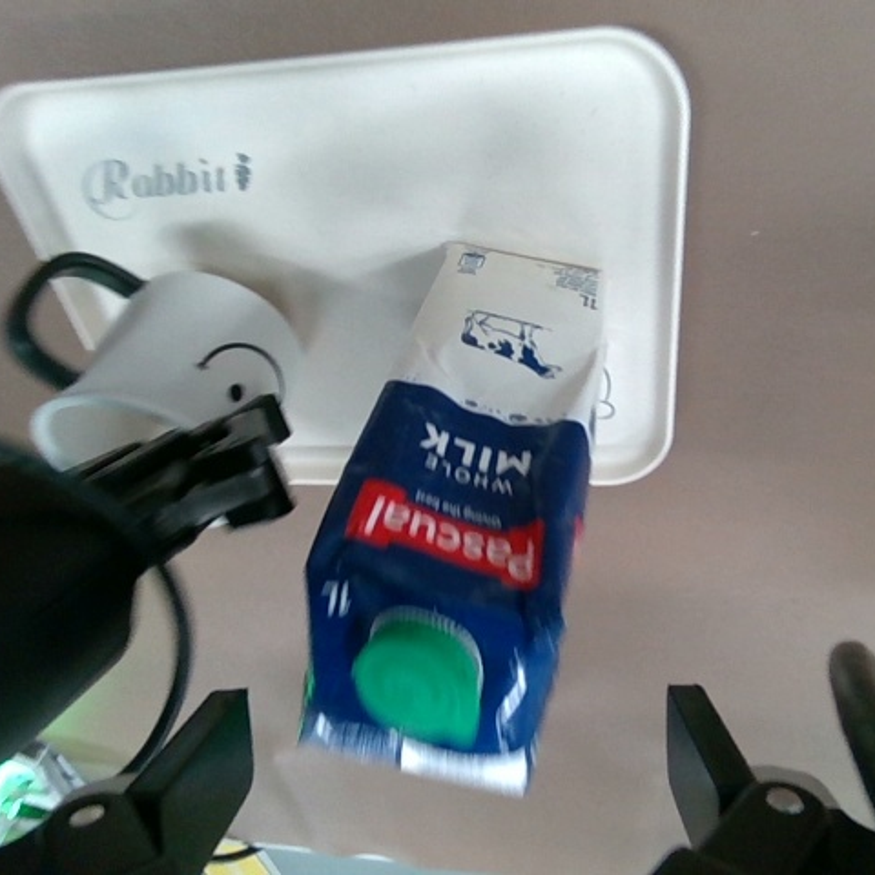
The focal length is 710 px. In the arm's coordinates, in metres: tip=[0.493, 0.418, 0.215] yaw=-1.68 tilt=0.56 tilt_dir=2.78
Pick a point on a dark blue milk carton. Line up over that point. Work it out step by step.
Dark blue milk carton: at (467, 494)
Spot straight below the gripper: (475, 621)
Error right in the image ≈ -0.010 m
Error up in the image ≈ 0.006 m
Image right, in the arm's axes = (cos(yaw), sin(yaw)) = (cos(-1.68), sin(-1.68)) = (-0.109, -0.994)
Image up, in the arm's axes = (-sin(yaw), cos(yaw)) = (0.994, -0.109)
Move = error right × image right + error up × image up = -0.010 × (-0.109, -0.994) + 0.006 × (0.994, -0.109) = (0.007, 0.009) m
New position = tip + move = (0.493, 0.418) + (0.007, 0.009) = (0.500, 0.427) m
Distance to move = √(0.007² + 0.009²) = 0.011 m
Lined up before moving (within 0.02 m)? 0.011 < 0.02, so yes
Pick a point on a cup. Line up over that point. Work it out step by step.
Cup: at (175, 356)
Spot straight below the gripper: (475, 621)
Error right in the image ≈ -0.143 m
Error up in the image ≈ 0.001 m
Image right, in the arm's axes = (cos(yaw), sin(yaw)) = (cos(-1.68), sin(-1.68)) = (-0.109, -0.994)
Image up, in the arm's axes = (-sin(yaw), cos(yaw)) = (0.994, -0.109)
Move = error right × image right + error up × image up = -0.143 × (-0.109, -0.994) + 0.001 × (0.994, -0.109) = (0.017, 0.142) m
New position = tip + move = (0.493, 0.418) + (0.017, 0.142) = (0.510, 0.560) m
Distance to move = √(0.017² + 0.142²) = 0.143 m
Lined up before moving (within 0.02 m)? 0.143 ≥ 0.02, so no
